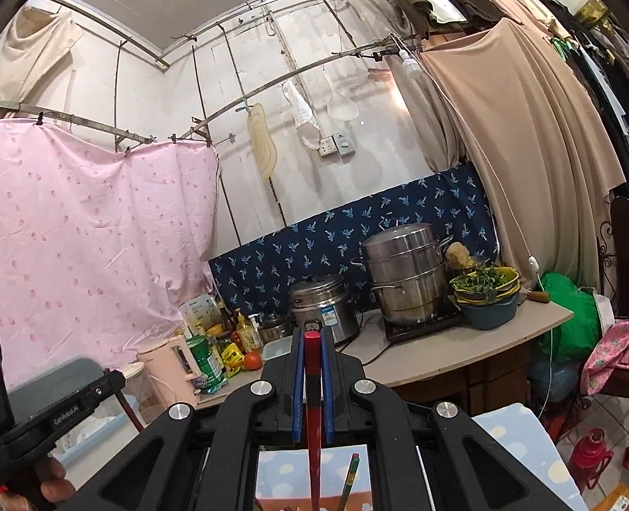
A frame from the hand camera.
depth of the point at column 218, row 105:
138 cm.
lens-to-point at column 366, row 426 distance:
6 cm.
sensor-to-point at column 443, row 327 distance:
80 cm.
